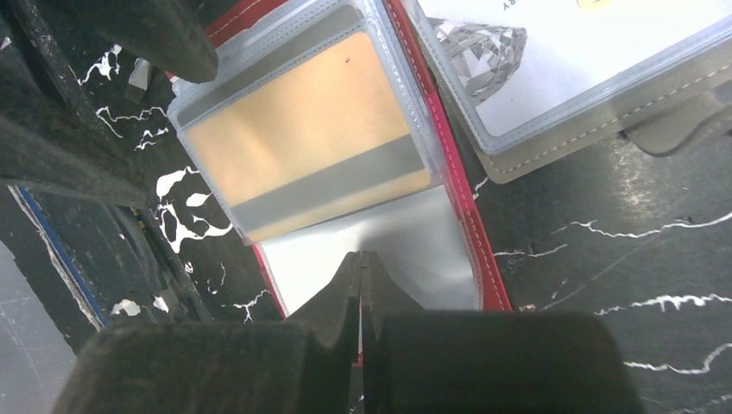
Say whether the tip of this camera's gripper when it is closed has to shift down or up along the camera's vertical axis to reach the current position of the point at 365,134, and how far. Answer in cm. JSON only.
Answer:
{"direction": "up", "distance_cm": 4.3}

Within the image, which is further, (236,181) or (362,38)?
(236,181)

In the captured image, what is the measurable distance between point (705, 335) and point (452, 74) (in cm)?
12.1

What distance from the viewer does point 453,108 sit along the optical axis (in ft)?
0.41

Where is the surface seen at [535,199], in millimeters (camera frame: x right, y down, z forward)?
(59, -4, 130)

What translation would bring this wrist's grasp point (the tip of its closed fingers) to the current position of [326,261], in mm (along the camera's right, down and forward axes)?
(-9, 4, 8)

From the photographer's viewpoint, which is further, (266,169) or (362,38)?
(266,169)

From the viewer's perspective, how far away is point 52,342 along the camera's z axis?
0.29 metres

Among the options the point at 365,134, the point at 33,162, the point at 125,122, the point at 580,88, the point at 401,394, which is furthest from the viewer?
the point at 125,122

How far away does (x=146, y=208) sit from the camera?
20.8cm

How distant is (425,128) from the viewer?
0.12m

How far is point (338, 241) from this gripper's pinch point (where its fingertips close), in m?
0.007

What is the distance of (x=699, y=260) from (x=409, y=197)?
94mm

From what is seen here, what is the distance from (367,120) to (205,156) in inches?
2.79

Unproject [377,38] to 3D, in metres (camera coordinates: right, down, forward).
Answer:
(0.003, -0.052, 0.112)

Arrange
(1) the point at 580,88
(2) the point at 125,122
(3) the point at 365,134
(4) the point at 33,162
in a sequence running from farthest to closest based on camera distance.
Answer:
1. (2) the point at 125,122
2. (3) the point at 365,134
3. (1) the point at 580,88
4. (4) the point at 33,162

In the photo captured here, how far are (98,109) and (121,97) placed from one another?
19 mm

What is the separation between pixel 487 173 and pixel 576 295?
0.184 ft

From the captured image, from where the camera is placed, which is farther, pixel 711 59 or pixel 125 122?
pixel 125 122

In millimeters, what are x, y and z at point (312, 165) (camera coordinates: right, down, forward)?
(-20, -17, 137)

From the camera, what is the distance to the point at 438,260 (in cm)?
13.9

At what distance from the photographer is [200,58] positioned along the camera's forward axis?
0.375 feet

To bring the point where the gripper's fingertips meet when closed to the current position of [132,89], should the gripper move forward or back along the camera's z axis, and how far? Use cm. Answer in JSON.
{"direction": "forward", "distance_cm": 3.0}

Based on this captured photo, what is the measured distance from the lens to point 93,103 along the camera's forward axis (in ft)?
0.64

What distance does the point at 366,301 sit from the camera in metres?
0.09

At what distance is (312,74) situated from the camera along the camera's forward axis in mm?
122

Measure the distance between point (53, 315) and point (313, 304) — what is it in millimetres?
290
